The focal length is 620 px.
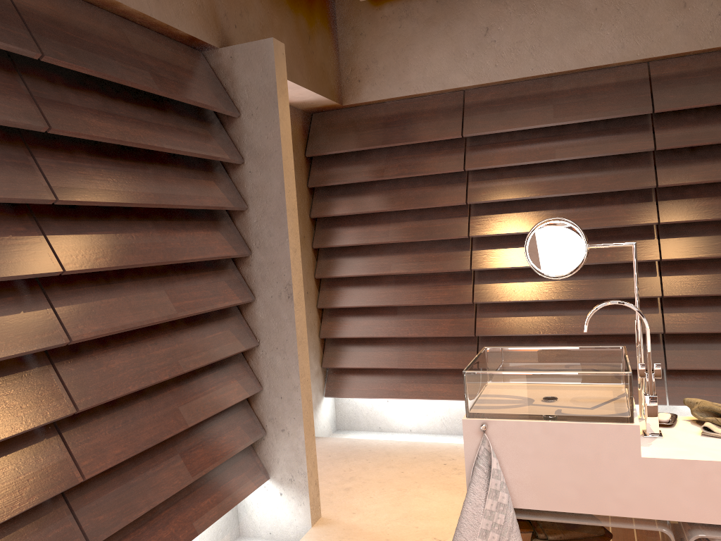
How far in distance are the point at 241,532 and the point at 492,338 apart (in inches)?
68.8

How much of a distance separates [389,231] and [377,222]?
0.10 m

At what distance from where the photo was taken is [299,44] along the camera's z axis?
10.8ft

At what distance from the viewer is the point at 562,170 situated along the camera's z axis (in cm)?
342

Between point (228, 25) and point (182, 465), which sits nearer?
point (182, 465)

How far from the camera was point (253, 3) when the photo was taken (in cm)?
286

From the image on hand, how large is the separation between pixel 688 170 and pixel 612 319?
0.85m

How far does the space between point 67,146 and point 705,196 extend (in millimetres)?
2945

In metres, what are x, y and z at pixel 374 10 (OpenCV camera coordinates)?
(0.09, -1.55, 3.73)

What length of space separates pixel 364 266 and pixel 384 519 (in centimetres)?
161

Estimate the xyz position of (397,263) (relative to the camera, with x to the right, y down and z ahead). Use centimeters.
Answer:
(22, -4, 374)

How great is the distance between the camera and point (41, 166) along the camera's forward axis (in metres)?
1.68

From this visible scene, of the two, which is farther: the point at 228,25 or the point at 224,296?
the point at 228,25

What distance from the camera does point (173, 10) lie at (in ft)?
7.54

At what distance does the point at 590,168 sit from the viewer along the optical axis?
3.37m

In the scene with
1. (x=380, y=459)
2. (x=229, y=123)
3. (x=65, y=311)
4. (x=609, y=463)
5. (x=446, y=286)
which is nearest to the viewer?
(x=609, y=463)

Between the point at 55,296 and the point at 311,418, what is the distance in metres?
1.25

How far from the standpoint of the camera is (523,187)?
3.45 metres

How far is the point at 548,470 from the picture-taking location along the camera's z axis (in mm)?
1568

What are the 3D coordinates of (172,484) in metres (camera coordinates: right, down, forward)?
(-0.62, 0.71, 2.06)

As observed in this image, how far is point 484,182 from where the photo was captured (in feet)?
11.7

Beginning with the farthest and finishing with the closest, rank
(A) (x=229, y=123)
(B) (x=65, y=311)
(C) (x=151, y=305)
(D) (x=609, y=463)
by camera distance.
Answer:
(A) (x=229, y=123)
(C) (x=151, y=305)
(B) (x=65, y=311)
(D) (x=609, y=463)
